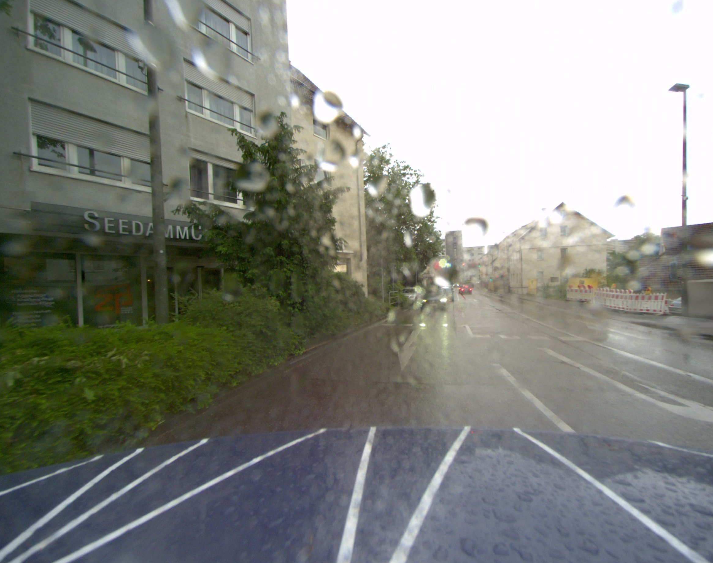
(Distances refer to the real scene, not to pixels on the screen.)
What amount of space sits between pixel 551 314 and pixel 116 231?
4179cm

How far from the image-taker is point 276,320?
6244 mm

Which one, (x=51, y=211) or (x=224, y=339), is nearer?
(x=224, y=339)

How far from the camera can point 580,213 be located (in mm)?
33257

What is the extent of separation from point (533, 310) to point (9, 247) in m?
42.6

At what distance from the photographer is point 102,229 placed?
277 inches

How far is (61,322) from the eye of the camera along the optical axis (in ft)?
28.6

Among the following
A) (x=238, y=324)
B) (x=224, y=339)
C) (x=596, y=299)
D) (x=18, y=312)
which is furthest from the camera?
(x=596, y=299)

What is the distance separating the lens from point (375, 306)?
12549mm

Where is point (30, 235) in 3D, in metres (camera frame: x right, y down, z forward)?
(-6.89, -0.96, 6.43)

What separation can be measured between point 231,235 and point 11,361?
4.56 m

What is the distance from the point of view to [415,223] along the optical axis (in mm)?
29339

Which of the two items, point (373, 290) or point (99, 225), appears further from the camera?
point (373, 290)

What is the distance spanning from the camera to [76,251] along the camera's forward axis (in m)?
8.61

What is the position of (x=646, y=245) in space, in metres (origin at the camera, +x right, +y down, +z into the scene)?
(71.04, -8.80, 63.91)

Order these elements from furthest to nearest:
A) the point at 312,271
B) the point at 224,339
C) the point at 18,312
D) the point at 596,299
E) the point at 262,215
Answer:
1. the point at 596,299
2. the point at 18,312
3. the point at 312,271
4. the point at 262,215
5. the point at 224,339

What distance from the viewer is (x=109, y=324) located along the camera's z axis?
31.2 feet

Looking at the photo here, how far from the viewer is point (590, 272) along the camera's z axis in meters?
29.7

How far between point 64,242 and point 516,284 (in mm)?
45239

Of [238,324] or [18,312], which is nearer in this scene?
[238,324]

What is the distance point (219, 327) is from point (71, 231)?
502cm

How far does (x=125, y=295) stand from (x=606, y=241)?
4503cm

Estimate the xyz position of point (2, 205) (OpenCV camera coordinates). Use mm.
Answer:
(-7201, -1552, 6243)
